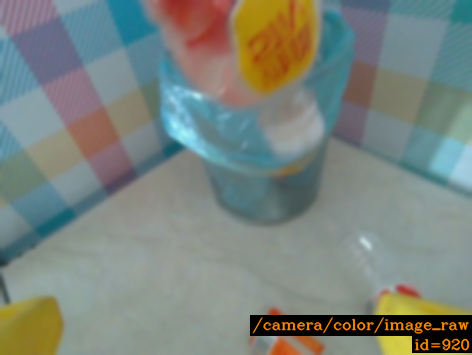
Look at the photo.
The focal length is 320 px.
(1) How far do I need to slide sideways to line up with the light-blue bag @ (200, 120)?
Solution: For the light-blue bag @ (200, 120): 18 mm to the left.
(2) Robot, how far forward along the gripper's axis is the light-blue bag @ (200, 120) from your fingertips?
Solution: 333 mm forward.
